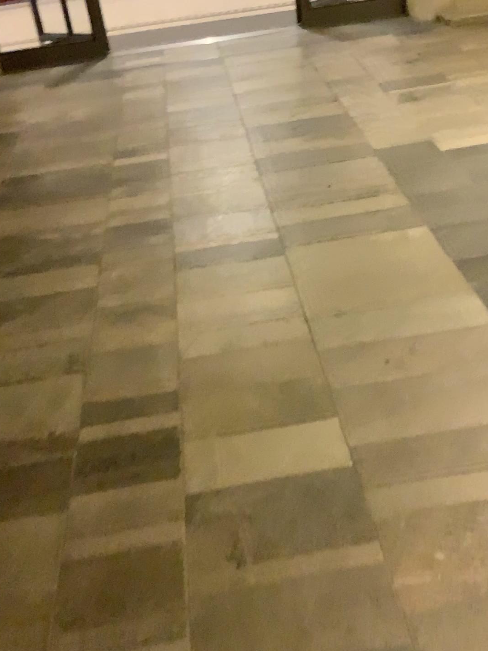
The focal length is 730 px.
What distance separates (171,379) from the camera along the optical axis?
2328 millimetres

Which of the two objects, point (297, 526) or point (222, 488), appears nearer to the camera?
point (297, 526)

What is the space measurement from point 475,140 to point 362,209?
0.91 m

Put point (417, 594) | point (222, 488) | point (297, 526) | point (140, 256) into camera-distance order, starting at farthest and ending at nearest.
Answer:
point (140, 256) → point (222, 488) → point (297, 526) → point (417, 594)

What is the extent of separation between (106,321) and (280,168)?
4.69 feet

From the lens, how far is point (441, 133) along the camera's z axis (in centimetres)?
379

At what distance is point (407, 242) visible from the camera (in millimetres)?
2879

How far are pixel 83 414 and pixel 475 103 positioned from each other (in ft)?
9.92

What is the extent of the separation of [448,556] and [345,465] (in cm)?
38

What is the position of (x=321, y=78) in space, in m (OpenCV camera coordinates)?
(0.52, -1.64, 4.88)

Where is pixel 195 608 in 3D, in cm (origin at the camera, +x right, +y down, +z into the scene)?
(-11, 62, 161)

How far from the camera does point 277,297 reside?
2658 millimetres

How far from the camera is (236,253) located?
9.77ft

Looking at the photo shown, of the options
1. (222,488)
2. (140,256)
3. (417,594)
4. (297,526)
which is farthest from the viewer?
(140,256)

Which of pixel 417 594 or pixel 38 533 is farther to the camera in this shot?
pixel 38 533

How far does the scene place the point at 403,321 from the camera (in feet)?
7.99

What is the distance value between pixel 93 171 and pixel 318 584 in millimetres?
2890

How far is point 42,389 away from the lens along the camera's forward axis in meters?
2.37

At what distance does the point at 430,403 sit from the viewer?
2.08m

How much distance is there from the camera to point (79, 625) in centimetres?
162

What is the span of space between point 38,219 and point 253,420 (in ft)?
6.20

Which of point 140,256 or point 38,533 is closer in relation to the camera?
point 38,533

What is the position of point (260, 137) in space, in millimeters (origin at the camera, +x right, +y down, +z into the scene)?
(92, -1044, 4065)
